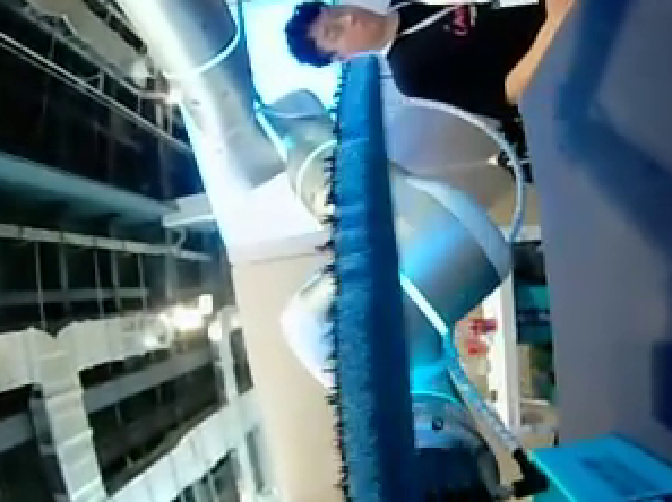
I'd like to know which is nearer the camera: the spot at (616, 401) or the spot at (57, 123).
the spot at (616, 401)

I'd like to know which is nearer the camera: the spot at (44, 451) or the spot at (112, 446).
the spot at (44, 451)

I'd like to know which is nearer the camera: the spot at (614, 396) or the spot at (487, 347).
the spot at (614, 396)

